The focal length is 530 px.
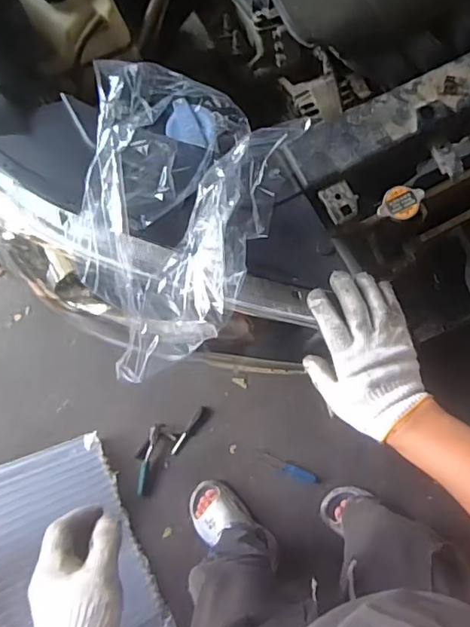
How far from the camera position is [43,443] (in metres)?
1.717

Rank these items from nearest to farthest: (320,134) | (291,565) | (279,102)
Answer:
1. (320,134)
2. (279,102)
3. (291,565)

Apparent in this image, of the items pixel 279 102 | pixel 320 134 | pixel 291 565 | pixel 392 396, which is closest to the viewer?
pixel 392 396

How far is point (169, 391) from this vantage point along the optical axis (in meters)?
1.571

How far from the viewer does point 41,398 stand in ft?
5.695

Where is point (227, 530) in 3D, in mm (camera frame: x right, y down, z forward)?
(0, 534, 1371)

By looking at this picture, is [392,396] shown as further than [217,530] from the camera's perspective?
No

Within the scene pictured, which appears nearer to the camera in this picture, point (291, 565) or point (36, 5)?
point (36, 5)

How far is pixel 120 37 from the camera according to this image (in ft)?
2.582

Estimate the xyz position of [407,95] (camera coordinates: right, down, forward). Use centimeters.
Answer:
(22.1, -27.8, 62.8)

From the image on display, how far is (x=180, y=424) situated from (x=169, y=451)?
0.080 metres

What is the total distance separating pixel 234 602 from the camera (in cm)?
86.9

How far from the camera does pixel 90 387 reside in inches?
64.78

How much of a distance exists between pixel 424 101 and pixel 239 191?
0.870ft

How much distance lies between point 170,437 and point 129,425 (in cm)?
11.7

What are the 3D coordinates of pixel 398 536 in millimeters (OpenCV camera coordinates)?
(242, 319, 748)

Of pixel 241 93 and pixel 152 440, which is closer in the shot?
pixel 241 93

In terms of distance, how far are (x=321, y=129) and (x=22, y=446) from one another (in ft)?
4.739

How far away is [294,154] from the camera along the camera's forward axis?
636mm

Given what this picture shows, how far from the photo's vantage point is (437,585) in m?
0.629

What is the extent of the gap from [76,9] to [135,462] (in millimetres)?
1170

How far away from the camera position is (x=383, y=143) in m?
0.619

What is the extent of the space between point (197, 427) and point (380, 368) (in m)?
1.099
